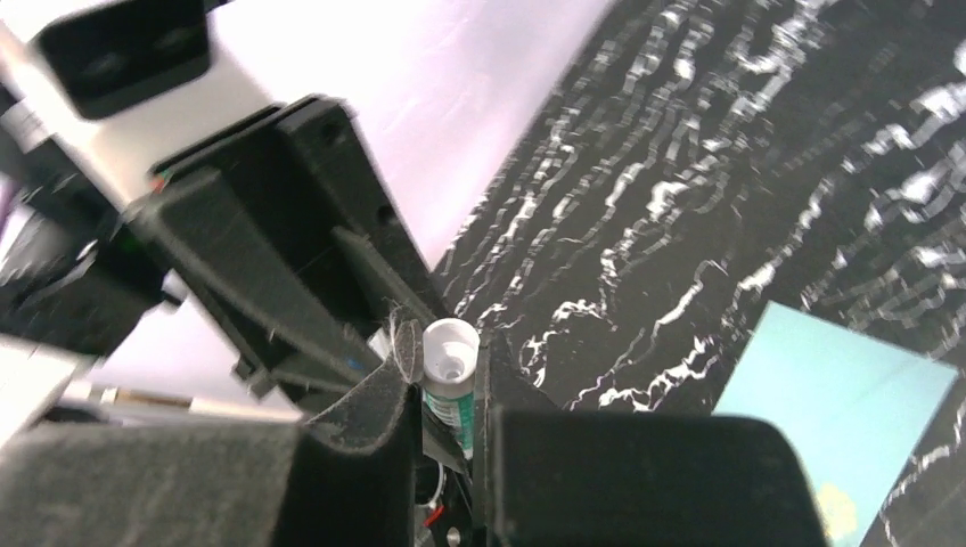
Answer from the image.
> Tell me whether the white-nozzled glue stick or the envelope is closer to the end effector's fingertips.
the white-nozzled glue stick
